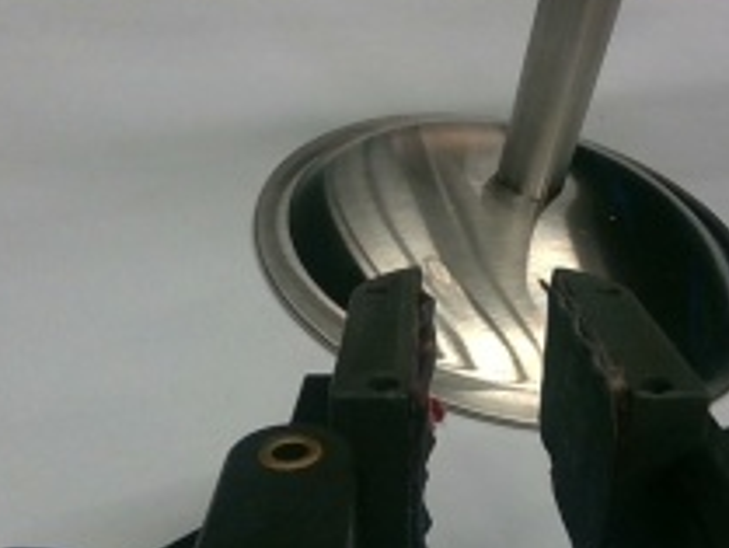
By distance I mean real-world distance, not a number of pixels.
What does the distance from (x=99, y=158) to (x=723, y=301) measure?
0.183 meters

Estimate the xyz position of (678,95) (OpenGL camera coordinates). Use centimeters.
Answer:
(13.7, 7.7, -32.4)

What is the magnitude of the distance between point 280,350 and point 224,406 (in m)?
0.021

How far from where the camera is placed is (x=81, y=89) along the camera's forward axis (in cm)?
26.5

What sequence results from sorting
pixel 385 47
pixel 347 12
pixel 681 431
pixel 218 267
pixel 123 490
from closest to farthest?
pixel 681 431 → pixel 123 490 → pixel 218 267 → pixel 385 47 → pixel 347 12

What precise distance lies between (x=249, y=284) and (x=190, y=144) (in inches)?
2.87

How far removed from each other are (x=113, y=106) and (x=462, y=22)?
0.585 feet

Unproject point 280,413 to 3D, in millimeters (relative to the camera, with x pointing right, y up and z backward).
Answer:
(-17, -29, -158)

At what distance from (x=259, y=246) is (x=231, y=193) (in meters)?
0.030

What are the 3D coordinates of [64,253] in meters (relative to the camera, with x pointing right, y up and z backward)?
(-0.074, 0.005, -0.193)

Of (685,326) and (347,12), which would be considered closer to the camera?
(685,326)

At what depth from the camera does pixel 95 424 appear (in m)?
0.151

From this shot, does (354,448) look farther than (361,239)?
No

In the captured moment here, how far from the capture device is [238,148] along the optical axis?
0.245 meters

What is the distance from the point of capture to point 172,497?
0.139 m

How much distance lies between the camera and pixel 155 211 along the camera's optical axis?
0.697 ft

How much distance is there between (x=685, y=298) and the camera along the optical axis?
0.652ft

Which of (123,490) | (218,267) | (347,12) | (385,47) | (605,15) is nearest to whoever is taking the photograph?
(123,490)

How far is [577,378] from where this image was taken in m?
0.083

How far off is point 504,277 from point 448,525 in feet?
0.243

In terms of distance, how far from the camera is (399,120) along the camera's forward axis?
261 mm

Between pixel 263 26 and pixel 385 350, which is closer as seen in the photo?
pixel 385 350

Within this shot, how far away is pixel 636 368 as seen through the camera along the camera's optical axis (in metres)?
0.076
